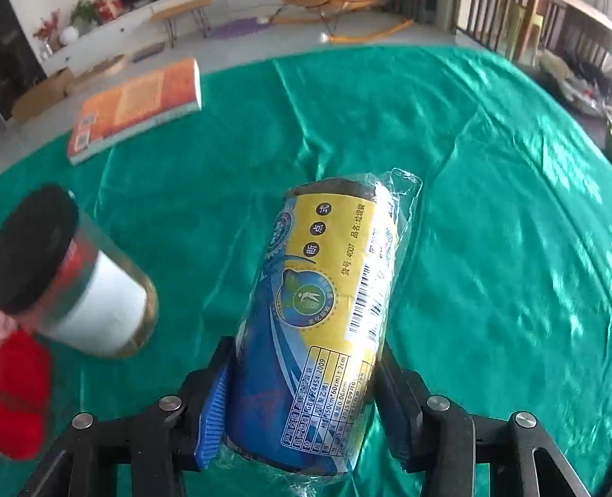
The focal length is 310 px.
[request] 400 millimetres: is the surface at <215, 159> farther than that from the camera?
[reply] No.
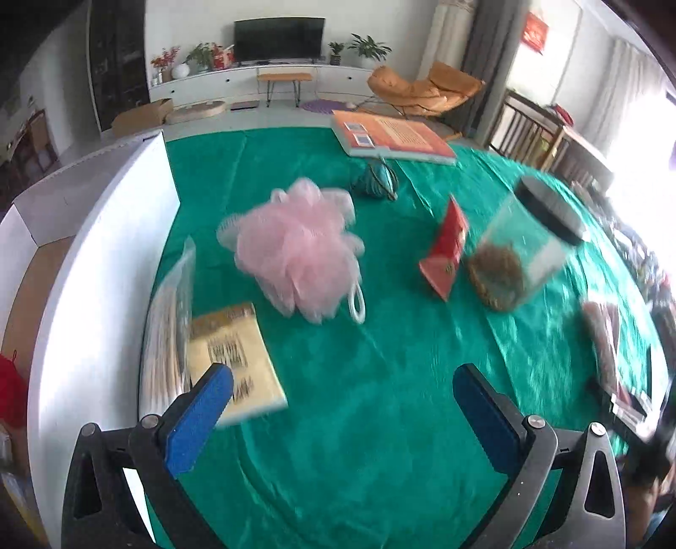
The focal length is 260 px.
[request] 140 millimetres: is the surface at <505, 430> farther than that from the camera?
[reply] No.
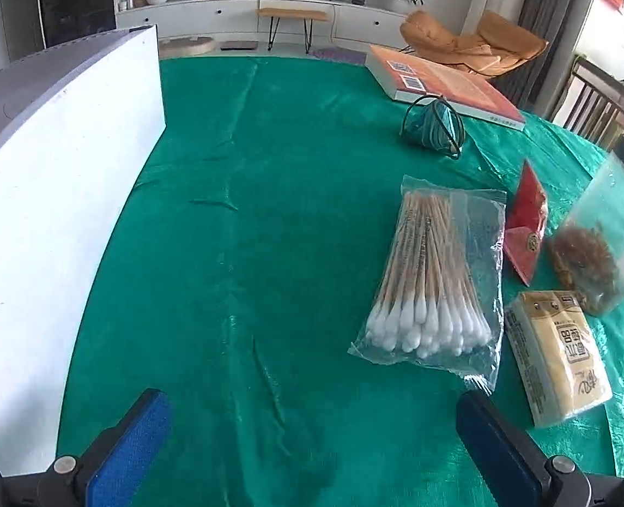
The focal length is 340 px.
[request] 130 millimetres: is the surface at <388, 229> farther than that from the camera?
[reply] Yes.
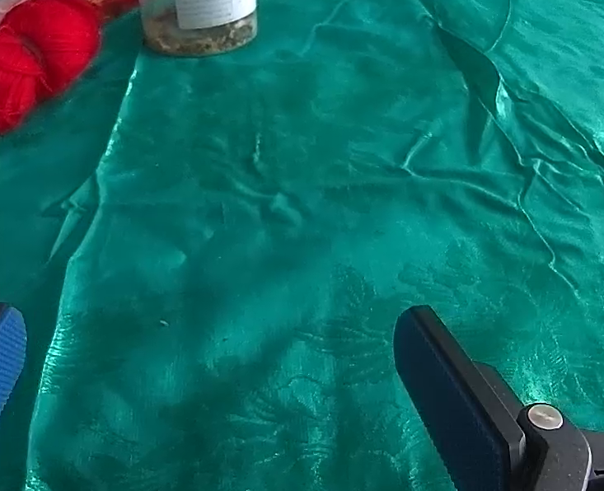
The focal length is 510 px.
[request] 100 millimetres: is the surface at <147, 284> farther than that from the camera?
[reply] Yes.
